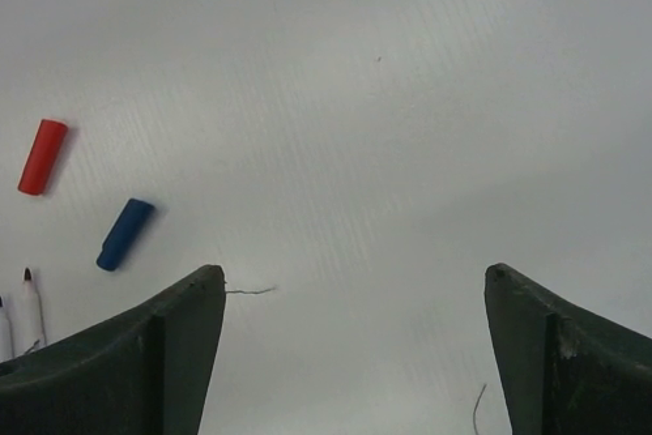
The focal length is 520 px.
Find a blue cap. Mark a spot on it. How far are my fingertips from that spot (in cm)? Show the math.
Where the fingertips would meet: at (353, 277), depth ≈ 15.0 cm
Blue cap: at (135, 214), depth ≈ 26.2 cm
Forward = object depth − fingertip depth = 26.2 − 15.0 = 11.2 cm
Right of the fingertips ≈ -11.3 cm
Down from the fingertips ≈ -2.0 cm
Total distance = √(forward² + right² + down²) = √(11.2² + (-11.3)² + (-2.0)²) = 16.0 cm
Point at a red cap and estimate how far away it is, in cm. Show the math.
Location: (51, 133)
Edges: (29, 193), (55, 122)
Apparent size = √((55 − 29)² + (193 − 122)²) = 76 px
True size ≈ 4.0 cm
Distance = focal length × true size ÷ apparent size = 520 × 4.0 ÷ 76 = 27.4 cm
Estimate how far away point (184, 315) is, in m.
0.115
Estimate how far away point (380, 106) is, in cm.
25.8
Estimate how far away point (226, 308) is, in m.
0.265
